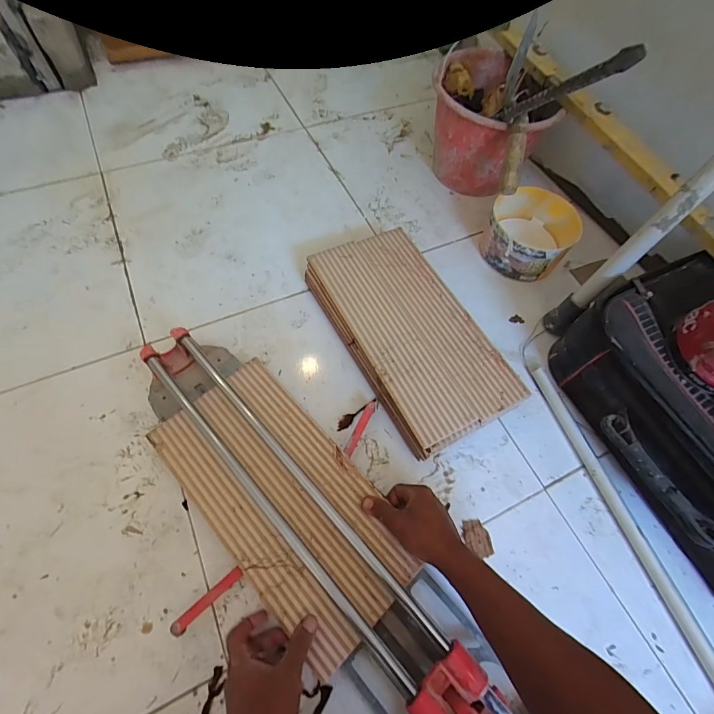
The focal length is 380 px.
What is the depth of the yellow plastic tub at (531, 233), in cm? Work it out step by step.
Opposite edges: (482, 233), (582, 233)
Actual size ~ 20.6 cm
Apparent size = 582 - 482 = 100 px
Depth = focal length * actual size / apparent size = 380 * 20.6 / 100 = 78.3 cm
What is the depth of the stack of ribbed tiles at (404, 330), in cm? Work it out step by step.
Opposite edges: (353, 241), (474, 431)
Actual size ~ 39.4 cm
Apparent size = sqrt((474 - 353)**2 + (431 - 241)**2) = 225 px
Depth = focal length * actual size / apparent size = 380 * 39.4 / 225 = 66.5 cm
